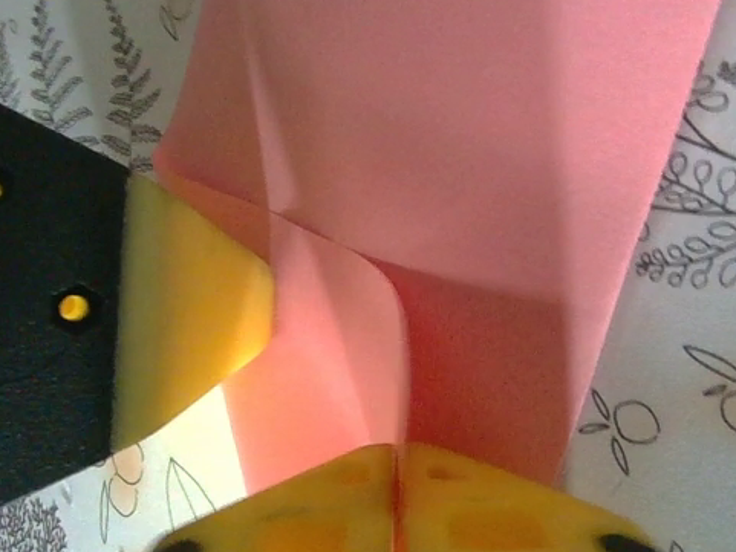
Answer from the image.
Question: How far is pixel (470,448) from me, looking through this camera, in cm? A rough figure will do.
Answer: 9 cm

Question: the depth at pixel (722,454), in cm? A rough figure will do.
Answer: 7 cm

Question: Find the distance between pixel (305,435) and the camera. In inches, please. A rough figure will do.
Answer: 4 in

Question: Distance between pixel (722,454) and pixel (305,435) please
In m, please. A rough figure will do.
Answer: 0.06 m

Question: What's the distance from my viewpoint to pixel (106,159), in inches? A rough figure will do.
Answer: 3 in

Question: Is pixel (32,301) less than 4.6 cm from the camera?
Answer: No

